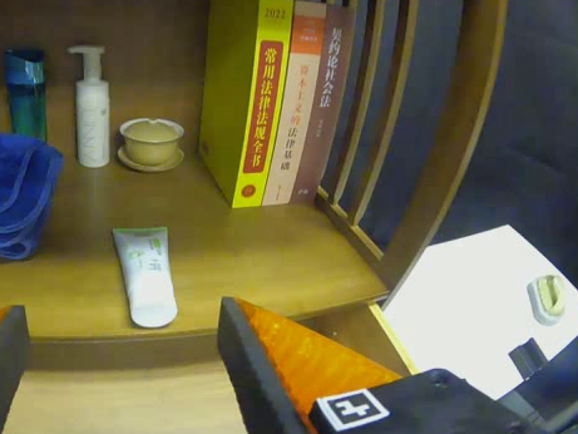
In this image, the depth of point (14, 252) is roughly 31.7 centimetres.
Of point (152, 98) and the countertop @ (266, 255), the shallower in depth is the countertop @ (266, 255).
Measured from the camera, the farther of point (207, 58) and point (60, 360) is point (207, 58).
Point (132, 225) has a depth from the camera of 42.7 centimetres.
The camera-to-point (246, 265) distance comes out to 41.2 centimetres.
